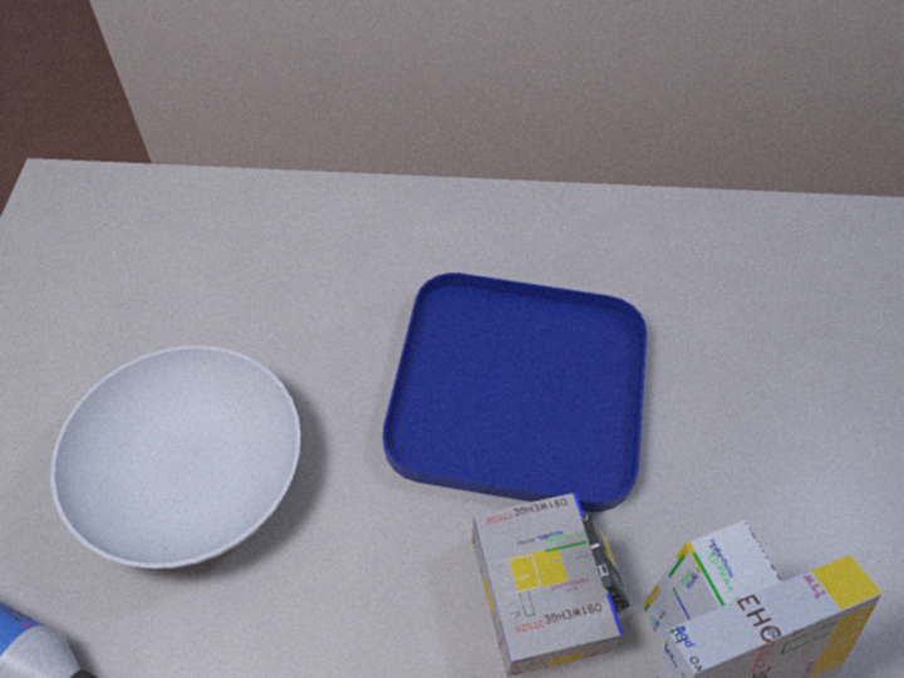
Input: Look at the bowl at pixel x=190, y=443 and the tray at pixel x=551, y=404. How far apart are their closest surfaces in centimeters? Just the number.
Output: 6.7
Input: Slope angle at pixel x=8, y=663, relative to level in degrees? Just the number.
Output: 7
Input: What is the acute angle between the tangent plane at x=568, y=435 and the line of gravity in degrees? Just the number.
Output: 90
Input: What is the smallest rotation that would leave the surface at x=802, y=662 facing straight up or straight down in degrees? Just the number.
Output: 76
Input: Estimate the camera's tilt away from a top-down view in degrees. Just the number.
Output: 34
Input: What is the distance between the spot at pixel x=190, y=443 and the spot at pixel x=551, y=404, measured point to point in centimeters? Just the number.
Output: 29.8
